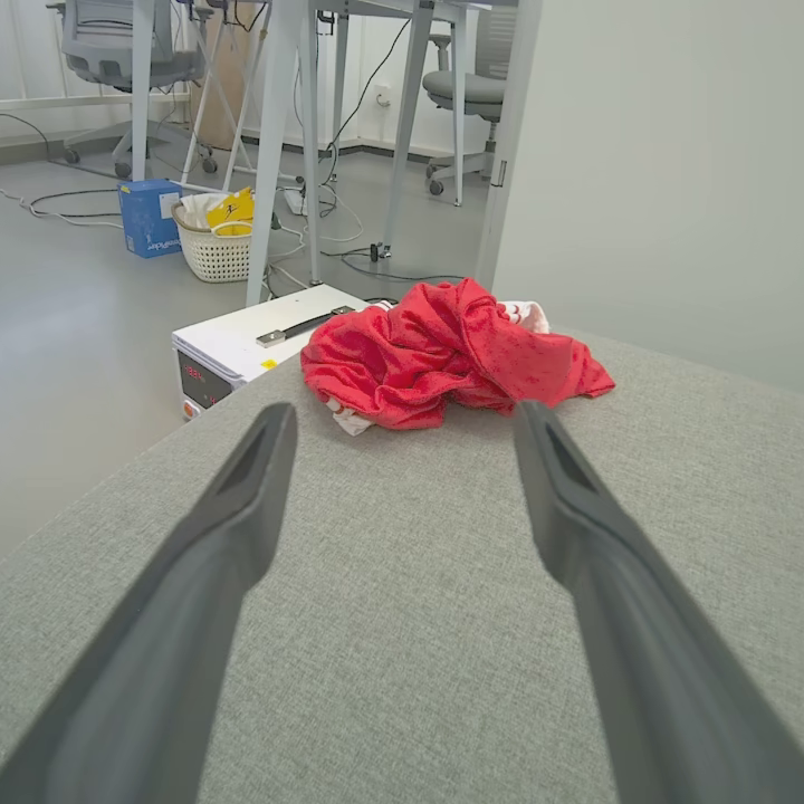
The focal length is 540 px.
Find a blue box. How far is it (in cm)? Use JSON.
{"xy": [147, 197], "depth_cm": 148.9}
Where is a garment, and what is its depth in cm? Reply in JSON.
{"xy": [466, 350], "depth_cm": 32.4}
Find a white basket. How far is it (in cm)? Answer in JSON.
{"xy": [218, 252], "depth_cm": 142.3}
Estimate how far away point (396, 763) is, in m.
0.200
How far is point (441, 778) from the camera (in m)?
0.196
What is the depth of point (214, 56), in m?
2.284
